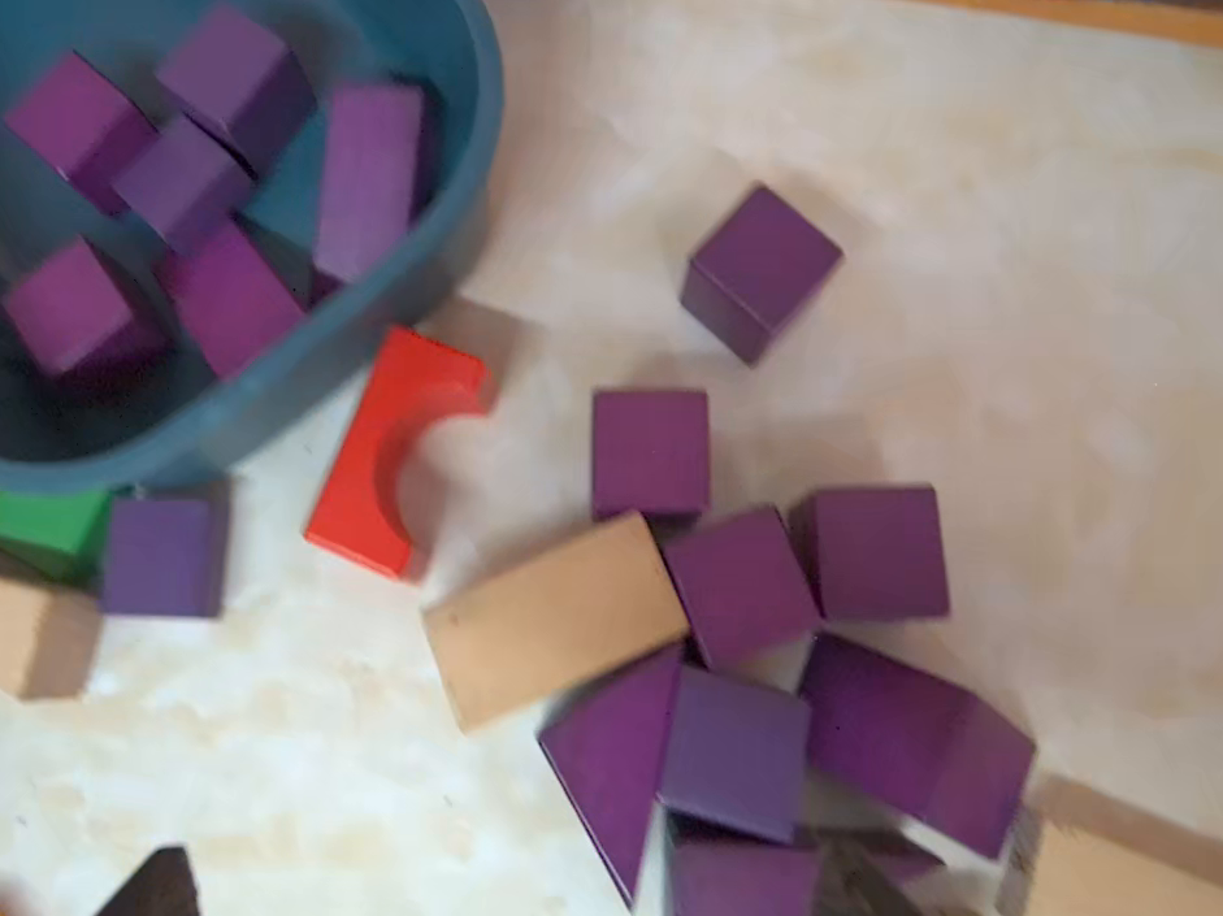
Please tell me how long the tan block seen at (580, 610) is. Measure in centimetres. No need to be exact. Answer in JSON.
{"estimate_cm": 6}

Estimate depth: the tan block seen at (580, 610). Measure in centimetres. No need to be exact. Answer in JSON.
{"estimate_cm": 21}

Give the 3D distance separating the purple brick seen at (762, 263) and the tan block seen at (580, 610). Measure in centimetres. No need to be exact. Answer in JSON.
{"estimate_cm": 10}

